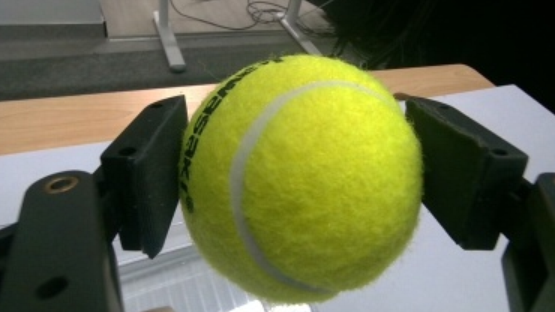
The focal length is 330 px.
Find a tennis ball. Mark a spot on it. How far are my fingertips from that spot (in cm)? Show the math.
Where the fingertips would meet: at (288, 133), depth ≈ 10.8 cm
Tennis ball: at (302, 158), depth ≈ 6.0 cm
Ahead = object depth - fingertip depth = 6.0 - 10.8 = -4.8 cm
Right of the fingertips ≈ 0.0 cm
Down from the fingertips ≈ 0.7 cm
Total distance = sqrt(ahead^2 + right^2 + down^2) = sqrt((-4.8)^2 + 0.0^2 + 0.7^2) = 4.9 cm
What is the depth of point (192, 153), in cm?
7.0
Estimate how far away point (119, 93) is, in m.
0.389
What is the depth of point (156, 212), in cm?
8.1
